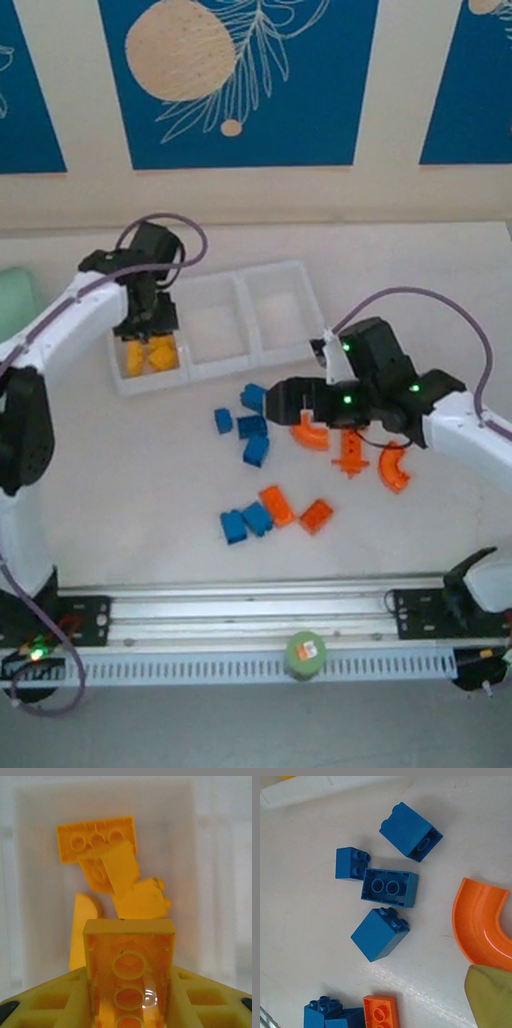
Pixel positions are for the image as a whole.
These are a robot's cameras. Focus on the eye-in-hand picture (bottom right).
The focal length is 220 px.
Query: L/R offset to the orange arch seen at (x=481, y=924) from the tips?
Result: Right by 95 mm.
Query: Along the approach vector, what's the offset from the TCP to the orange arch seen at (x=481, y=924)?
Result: 70 mm.
